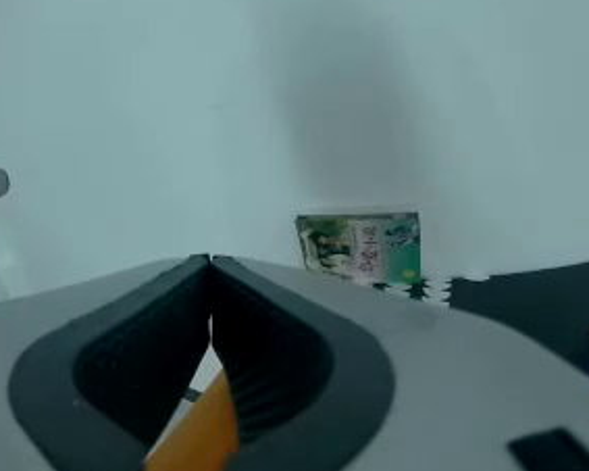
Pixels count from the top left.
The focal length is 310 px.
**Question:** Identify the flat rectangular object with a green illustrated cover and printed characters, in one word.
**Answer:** Book

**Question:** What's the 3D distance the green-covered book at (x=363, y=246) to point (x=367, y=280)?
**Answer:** approximately 7.8 centimetres

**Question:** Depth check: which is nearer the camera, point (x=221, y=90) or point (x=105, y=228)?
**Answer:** point (x=221, y=90)

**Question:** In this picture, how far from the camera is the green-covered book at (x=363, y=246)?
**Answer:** approximately 59.2 centimetres

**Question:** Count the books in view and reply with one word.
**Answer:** One

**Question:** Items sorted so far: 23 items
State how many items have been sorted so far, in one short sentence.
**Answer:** 23 items have been sorted so far.

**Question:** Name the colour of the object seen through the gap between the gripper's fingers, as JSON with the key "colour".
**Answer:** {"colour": "orange"}

